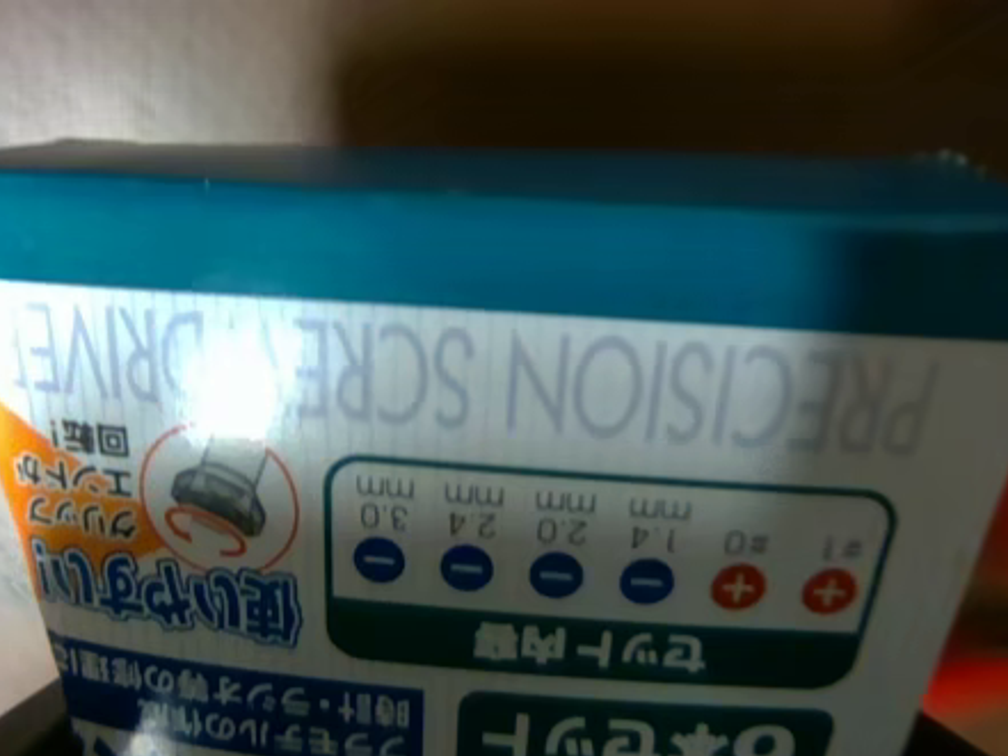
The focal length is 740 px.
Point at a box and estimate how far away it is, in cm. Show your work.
Location: (506, 441)
Edges: (1, 478), (995, 499)
Size in the image = √((995 − 1)² + (499 − 478)²) = 994 px
Physical size ≈ 7.1 cm
Distance = focal length × physical size / size in the image = 740 × 7.1 / 994 = 5.3 cm
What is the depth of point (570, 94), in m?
0.09
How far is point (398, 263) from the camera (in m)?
0.05
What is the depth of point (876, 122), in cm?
9.4
